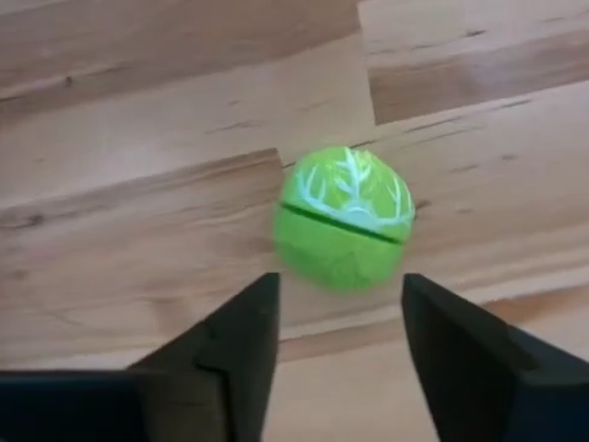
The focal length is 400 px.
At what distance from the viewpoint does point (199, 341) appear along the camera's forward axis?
0.216ft

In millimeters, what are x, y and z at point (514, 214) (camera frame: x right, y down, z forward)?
(96, -3, 168)

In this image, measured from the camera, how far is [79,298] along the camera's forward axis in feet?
0.611

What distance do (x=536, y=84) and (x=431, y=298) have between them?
0.115 meters

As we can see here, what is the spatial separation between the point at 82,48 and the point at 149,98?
0.094 feet

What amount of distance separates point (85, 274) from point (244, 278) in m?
0.072

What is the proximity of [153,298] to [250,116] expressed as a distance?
0.095m

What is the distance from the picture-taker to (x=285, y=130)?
159mm

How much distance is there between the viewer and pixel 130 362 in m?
0.198

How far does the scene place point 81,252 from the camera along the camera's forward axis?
178mm

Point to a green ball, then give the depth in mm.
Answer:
(345, 220), 128 mm

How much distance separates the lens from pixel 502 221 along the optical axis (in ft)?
0.555

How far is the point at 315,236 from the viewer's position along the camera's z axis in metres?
0.131

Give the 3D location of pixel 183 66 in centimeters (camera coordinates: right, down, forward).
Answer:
(-4.2, -5.8, 15.2)

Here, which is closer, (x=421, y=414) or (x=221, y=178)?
(x=221, y=178)

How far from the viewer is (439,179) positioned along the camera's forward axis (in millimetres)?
164

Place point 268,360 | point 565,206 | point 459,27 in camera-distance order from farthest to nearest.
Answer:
point 565,206, point 459,27, point 268,360

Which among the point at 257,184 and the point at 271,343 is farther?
the point at 257,184
